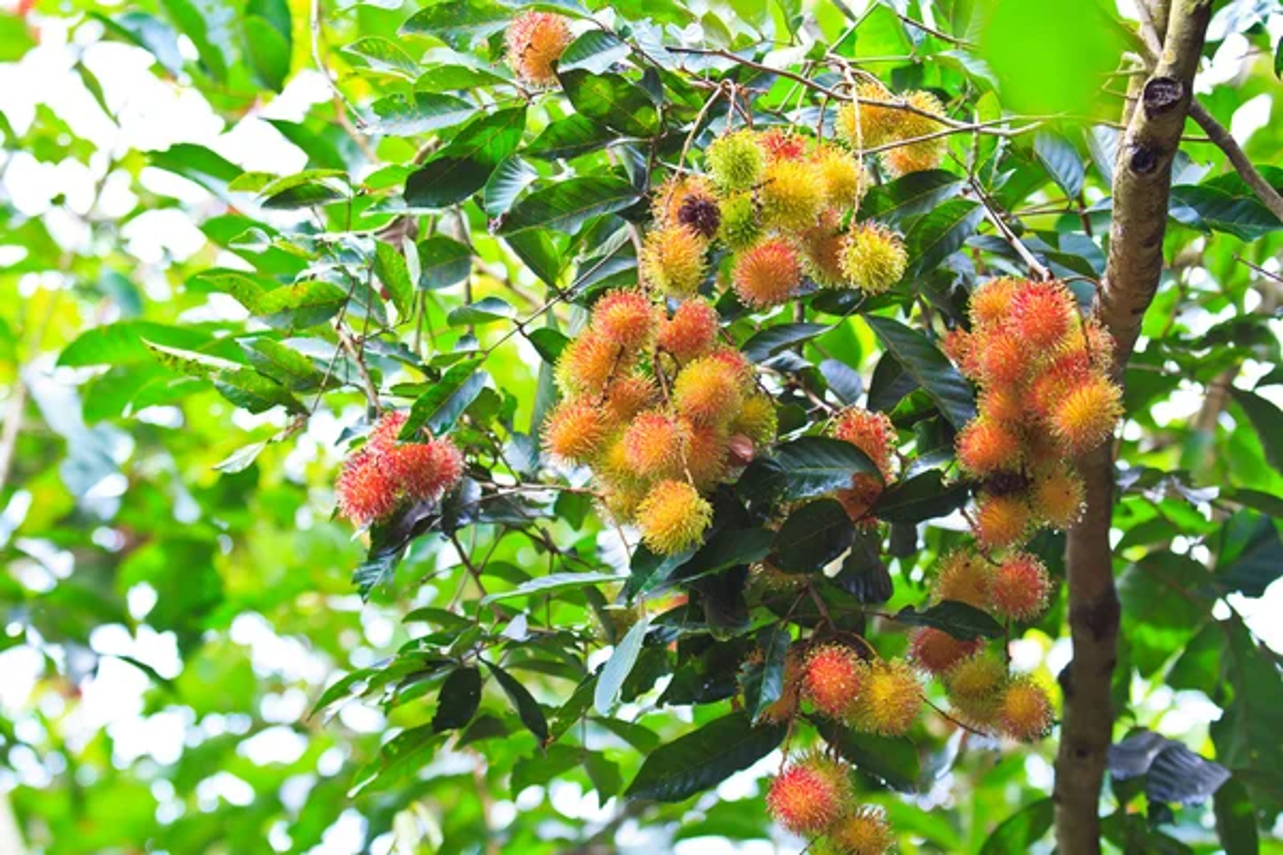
<question>Set the gripper width for the rambutan fruit seen at (809, 794): how wide is it?</question>
<answer>5 centimetres wide.</answer>
<question>How long do you think the yellow rambutan seen at (914, 131) is?</question>
<answer>It comes to about 6 centimetres.</answer>
<question>Estimate the physical length of the ripe fruit bunch seen at (1031, 405) from the picture.</question>
<answer>That's around 18 centimetres.</answer>
